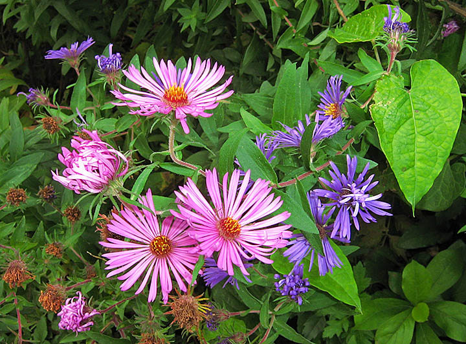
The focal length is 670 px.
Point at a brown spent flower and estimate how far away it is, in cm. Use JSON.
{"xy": [188, 310], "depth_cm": 24.7}
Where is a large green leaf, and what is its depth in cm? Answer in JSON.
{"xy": [417, 125], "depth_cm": 25.6}
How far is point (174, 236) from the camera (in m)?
0.23
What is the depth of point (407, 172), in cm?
24.8
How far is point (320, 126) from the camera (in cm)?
25.0
